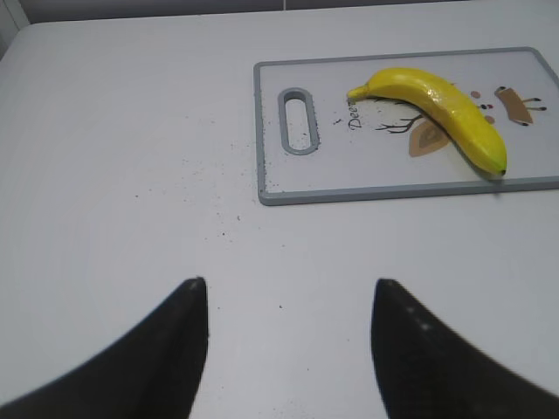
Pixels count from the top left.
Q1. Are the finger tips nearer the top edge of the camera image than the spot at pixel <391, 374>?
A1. Yes

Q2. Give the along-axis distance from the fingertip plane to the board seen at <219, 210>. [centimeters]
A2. Approx. 28.7 centimeters

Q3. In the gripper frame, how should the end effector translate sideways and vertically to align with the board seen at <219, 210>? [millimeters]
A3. 65 millimeters left, 87 millimeters down

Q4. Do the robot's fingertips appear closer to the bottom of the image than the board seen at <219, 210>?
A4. Yes

